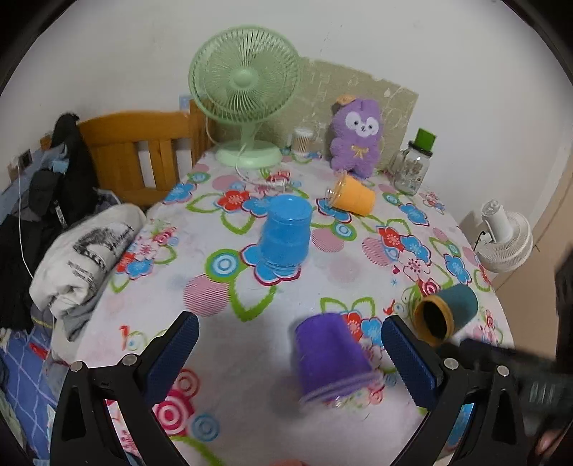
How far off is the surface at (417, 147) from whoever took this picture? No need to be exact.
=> 447 mm
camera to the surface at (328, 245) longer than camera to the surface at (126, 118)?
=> No
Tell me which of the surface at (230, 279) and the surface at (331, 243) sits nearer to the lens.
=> The surface at (230, 279)
